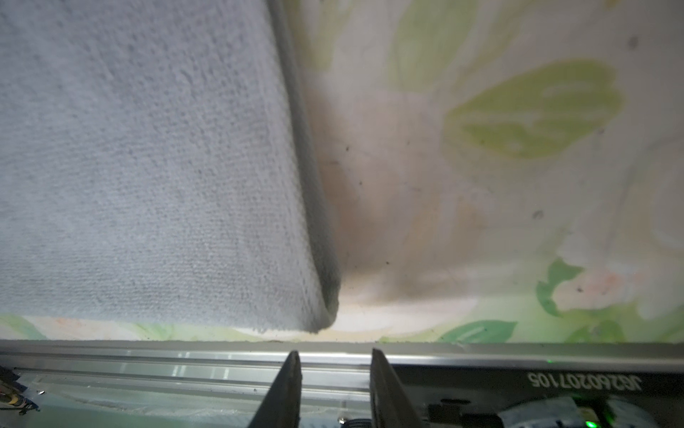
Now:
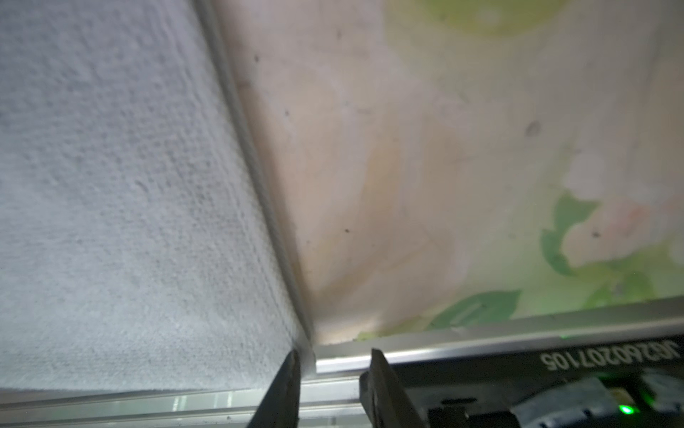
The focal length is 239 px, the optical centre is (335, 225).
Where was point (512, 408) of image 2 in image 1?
[499, 412]
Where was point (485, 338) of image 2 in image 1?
[483, 354]
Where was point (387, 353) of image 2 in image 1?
[397, 355]
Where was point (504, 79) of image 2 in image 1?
[521, 182]
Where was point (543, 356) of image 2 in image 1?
[530, 375]
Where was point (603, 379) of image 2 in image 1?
[575, 399]
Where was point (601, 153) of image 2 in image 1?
[587, 237]
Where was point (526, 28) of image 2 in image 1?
[539, 155]
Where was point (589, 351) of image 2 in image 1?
[568, 375]
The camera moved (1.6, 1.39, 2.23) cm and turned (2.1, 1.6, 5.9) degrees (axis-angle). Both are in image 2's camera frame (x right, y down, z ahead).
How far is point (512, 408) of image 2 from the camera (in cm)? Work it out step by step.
Match in image 1: (499, 412)
Lens distortion: small, but non-square pixels can throw off triangulation
Estimated depth ≈ 10.6 cm
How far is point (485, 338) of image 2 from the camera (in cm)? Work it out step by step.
Match in image 1: (483, 354)
Lens distortion: small, but non-square pixels can throw off triangulation
Estimated depth ≈ 9.8 cm
